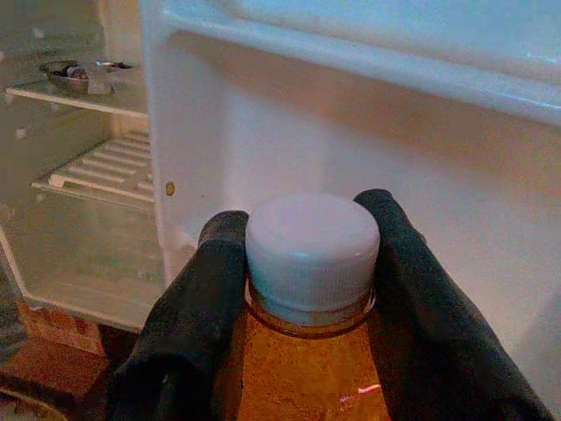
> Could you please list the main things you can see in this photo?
Bottle, open fridge, shelves, black gripper fingers, dish
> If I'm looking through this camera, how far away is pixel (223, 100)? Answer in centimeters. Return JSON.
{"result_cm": 30.7}
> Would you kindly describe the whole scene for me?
Two black gripper fingers are on either side of an amber bottle with a white cap. Behind it is the inside of an open white fridge door, and the fridge's shelves are visible on the left. A metallic-looking dish with something in it sits on an upper shelf.
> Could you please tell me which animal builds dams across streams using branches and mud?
The beaver
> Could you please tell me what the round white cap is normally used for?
Sealing a container
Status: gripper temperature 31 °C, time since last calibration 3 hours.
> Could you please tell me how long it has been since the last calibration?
It has been 3 hours since the last calibration.
